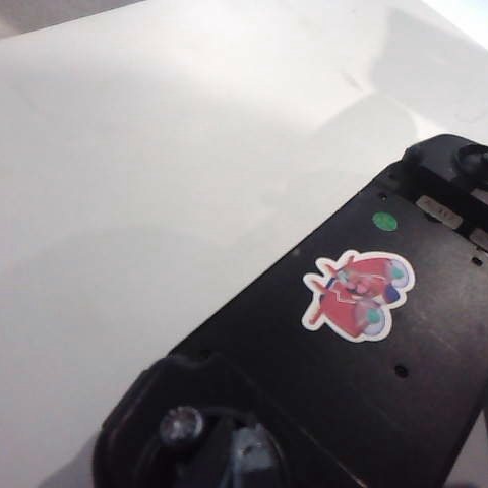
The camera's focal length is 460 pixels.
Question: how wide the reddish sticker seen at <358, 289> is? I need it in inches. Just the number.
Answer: 1.3

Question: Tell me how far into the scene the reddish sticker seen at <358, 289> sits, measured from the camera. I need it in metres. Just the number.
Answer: 0.161

